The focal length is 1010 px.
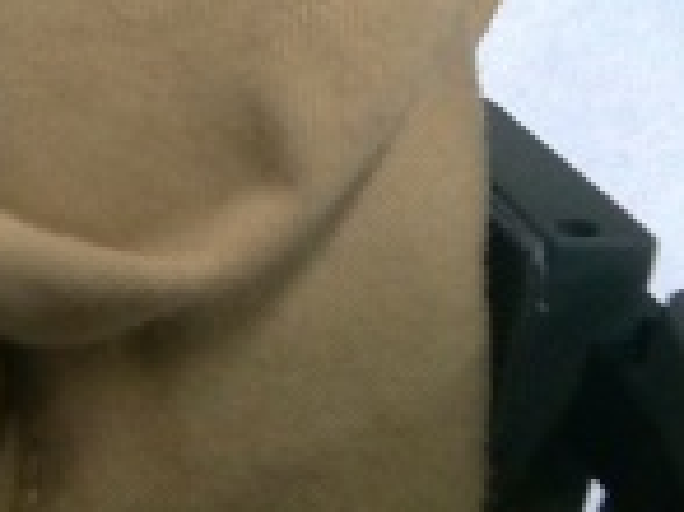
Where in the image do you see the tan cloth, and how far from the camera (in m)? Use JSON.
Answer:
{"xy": [146, 114], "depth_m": 0.079}

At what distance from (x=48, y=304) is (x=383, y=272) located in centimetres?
2.7

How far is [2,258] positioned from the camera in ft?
0.26

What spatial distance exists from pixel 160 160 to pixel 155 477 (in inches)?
1.04

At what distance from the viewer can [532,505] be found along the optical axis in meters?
0.09

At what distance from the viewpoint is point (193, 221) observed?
3.17 inches

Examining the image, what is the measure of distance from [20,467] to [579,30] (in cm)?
14.3

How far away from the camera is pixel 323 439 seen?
0.278ft

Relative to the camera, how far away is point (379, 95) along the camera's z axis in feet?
0.27

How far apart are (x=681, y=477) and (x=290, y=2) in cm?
4.4

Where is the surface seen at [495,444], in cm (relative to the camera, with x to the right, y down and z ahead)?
(1.2, 1.6, 9.2)

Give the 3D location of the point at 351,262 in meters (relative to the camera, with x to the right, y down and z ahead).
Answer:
(0.000, 0.001, 0.084)

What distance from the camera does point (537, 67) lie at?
19.1 cm

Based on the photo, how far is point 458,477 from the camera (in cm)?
9.1

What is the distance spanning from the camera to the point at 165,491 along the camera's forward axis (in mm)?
83
